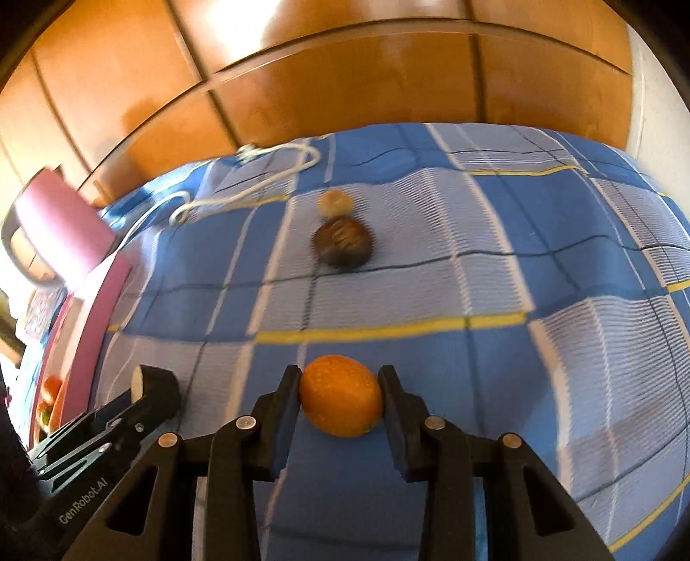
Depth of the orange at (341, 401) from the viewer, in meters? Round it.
Around 0.10 m
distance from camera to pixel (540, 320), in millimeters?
Around 115 mm
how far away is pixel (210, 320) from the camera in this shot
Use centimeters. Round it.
Around 18 cm
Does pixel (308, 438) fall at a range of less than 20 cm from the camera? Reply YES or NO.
YES
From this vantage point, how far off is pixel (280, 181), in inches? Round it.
Around 10 in
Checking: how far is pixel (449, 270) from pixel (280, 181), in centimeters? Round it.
Around 20 cm
